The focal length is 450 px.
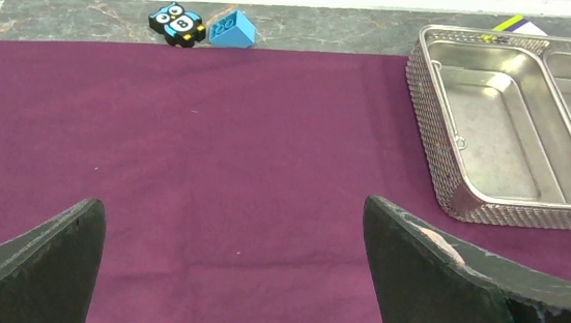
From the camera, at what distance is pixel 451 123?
496 mm

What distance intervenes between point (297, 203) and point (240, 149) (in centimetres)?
9.0

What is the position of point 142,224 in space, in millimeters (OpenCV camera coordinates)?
(-145, 63, 442)

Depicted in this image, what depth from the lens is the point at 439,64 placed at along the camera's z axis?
0.606 meters

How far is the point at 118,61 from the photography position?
0.546 meters

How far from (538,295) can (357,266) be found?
1.309 ft

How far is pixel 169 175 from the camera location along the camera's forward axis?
18.76 inches

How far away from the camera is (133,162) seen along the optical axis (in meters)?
0.476

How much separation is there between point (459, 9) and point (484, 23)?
0.043 meters

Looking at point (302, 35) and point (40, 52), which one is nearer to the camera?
point (40, 52)

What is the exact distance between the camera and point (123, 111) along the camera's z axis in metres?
0.509

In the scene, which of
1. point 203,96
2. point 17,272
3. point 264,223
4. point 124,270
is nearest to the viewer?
point 17,272

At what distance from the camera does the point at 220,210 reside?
0.466m

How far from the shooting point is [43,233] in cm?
10.4

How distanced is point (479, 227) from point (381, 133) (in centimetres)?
15.0

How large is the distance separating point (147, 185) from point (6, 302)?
39.7cm

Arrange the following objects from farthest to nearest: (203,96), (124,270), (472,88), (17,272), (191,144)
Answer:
(472,88)
(203,96)
(191,144)
(124,270)
(17,272)

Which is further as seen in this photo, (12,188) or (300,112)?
(300,112)

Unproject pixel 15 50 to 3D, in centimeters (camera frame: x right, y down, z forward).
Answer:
(-34.2, -14.1, 52.8)

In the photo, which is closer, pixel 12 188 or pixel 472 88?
pixel 12 188

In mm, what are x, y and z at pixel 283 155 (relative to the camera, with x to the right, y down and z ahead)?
(-4, -7, 518)

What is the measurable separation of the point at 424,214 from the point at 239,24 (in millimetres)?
322

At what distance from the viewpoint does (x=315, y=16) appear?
659mm
